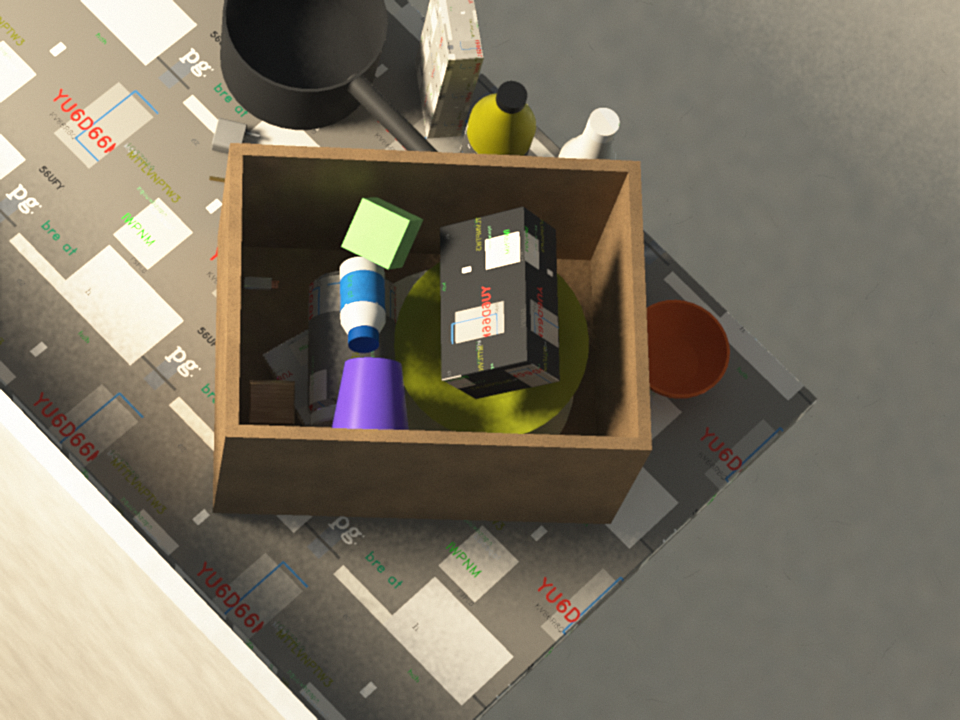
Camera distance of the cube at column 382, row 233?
About 2.86 m

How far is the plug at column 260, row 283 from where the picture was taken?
About 3.03 m

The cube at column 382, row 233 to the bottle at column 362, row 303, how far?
About 0.07 m

